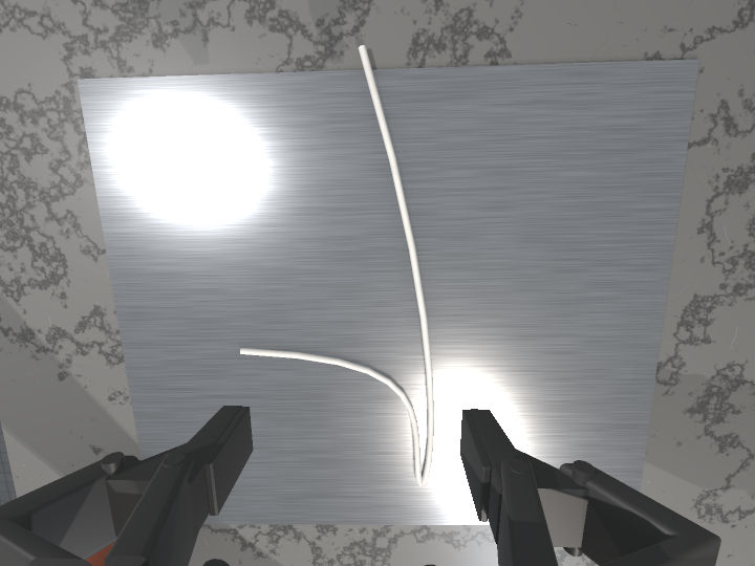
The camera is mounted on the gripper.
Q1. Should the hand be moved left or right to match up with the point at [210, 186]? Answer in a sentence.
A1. That's left.

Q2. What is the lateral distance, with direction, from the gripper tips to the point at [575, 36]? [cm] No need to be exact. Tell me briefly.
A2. Roughly 14 centimeters right.

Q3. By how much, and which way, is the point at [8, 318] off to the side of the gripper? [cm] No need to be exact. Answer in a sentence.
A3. It's 30 centimeters left.

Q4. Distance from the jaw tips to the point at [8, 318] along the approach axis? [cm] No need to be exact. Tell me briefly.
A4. Close to 18 centimeters.

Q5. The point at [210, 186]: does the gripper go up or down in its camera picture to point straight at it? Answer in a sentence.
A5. Head up to aim at the point at [210, 186].

